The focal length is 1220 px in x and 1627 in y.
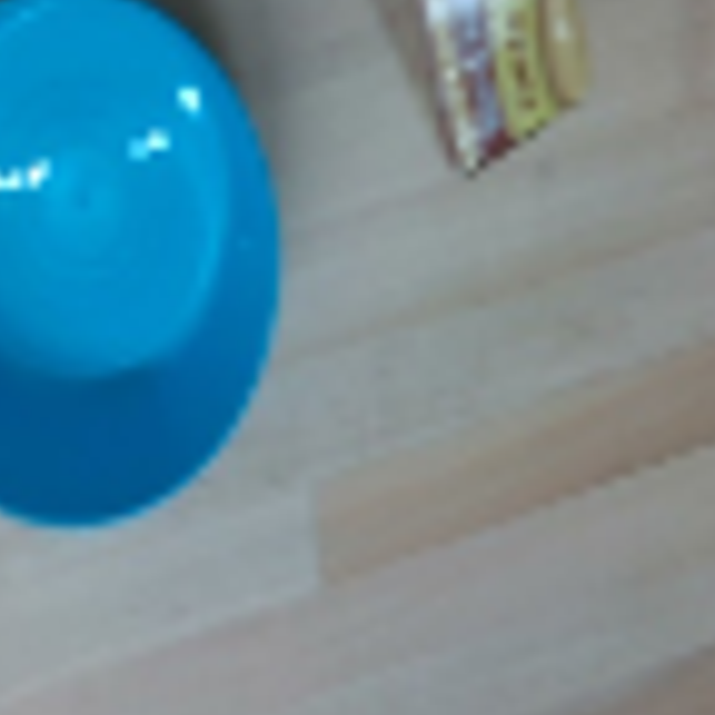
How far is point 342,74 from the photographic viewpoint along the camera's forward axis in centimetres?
41.9

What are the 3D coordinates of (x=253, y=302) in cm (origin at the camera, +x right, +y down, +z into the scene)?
(-3.4, -1.3, 40.5)

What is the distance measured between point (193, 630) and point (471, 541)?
0.111 metres

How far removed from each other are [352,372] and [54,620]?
129 millimetres

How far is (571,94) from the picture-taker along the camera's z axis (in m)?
0.301

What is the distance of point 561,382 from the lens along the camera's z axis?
1.549 feet

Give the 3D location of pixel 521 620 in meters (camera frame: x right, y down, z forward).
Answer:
(0.068, 0.082, 0.505)

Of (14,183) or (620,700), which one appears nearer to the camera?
(14,183)

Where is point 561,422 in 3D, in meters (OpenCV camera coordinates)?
(0.080, 0.019, 0.478)

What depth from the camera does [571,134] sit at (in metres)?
0.441

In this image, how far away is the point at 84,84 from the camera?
40.3cm

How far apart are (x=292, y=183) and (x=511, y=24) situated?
147 mm

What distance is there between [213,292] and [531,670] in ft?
0.622

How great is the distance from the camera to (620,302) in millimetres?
467

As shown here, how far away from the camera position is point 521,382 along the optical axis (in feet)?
1.539

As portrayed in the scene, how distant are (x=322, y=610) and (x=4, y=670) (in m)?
0.117

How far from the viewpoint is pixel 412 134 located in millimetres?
430

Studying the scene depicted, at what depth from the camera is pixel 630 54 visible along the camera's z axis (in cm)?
43.5

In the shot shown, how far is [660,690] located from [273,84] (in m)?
0.267
